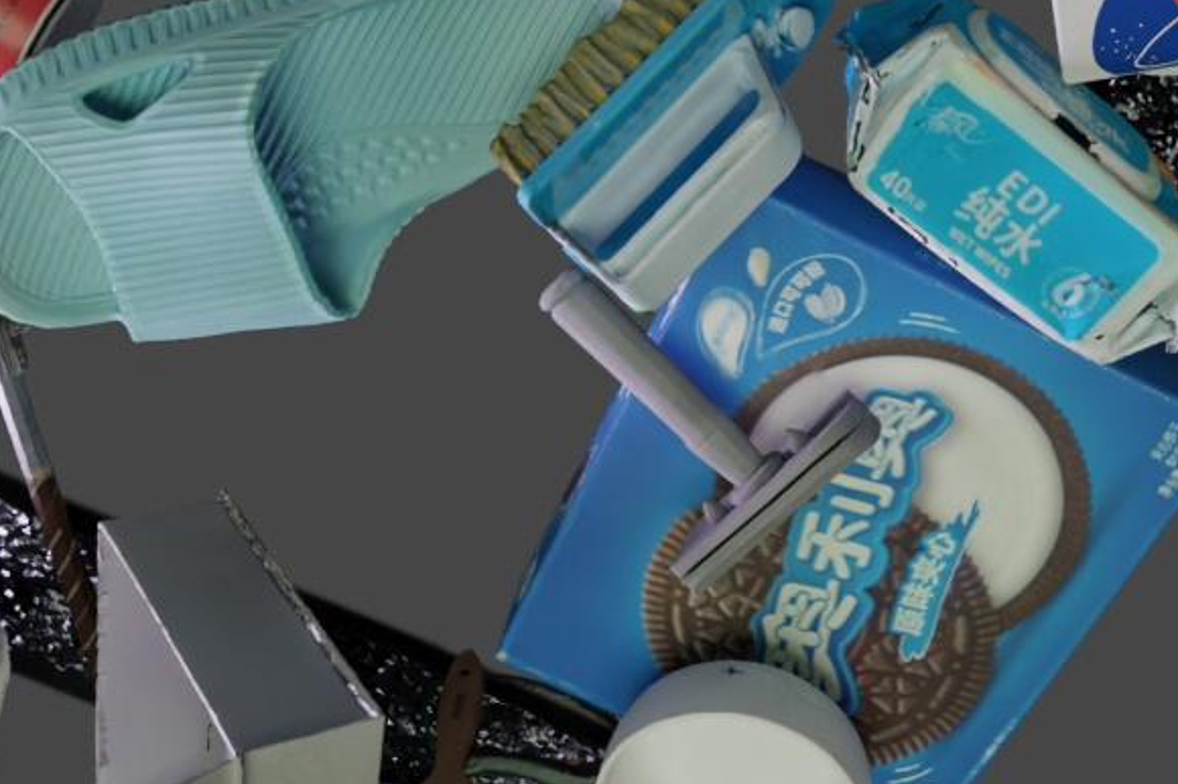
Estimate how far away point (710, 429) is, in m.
0.63
